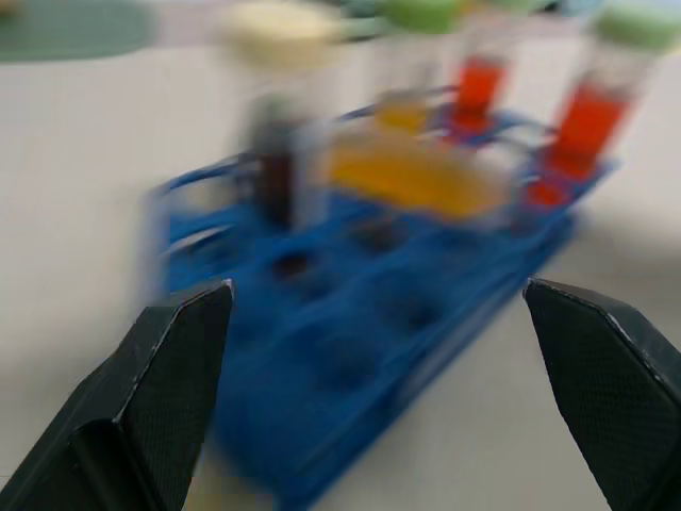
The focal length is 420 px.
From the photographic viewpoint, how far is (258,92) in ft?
0.423

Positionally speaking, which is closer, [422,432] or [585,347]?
[585,347]

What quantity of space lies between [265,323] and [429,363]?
0.201 feet

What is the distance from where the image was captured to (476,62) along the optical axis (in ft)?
0.739

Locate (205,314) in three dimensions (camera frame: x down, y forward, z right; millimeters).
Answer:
(11, 84, -27)

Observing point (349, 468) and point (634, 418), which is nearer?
point (634, 418)

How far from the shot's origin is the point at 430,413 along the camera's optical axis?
16.5cm

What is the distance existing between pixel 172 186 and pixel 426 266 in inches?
4.45

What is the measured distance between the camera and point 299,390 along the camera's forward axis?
0.393 feet

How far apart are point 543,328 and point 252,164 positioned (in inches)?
4.29

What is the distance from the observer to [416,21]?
0.161 m

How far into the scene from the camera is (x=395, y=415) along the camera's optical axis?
0.528 ft

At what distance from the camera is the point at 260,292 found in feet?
0.478

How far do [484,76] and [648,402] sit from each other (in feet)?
0.690

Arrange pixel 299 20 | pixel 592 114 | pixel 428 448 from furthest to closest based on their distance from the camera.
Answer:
pixel 592 114
pixel 428 448
pixel 299 20

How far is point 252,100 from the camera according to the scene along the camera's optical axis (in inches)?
5.20

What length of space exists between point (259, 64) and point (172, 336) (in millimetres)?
86

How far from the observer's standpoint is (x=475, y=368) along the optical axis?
0.594ft

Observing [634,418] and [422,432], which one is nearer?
[634,418]

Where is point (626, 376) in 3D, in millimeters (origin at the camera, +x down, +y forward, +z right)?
(19, 66, 45)

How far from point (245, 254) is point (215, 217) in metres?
0.025

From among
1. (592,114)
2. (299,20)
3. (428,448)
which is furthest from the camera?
(592,114)

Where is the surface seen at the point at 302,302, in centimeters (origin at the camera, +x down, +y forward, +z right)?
(1.5, 14.4, -1.2)
